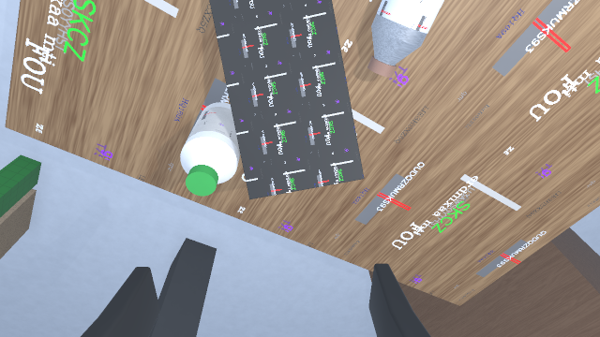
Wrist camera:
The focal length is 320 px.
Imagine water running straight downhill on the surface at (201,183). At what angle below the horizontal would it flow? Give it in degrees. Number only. 0
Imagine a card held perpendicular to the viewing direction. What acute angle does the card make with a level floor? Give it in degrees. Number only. 34
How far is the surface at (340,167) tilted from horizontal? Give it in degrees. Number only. 30
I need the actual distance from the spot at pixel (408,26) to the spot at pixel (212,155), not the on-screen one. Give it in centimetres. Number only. 23.7
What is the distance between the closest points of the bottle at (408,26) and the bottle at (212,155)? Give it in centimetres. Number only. 16.8
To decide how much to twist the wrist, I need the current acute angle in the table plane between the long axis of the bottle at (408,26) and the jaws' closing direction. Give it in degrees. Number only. 72
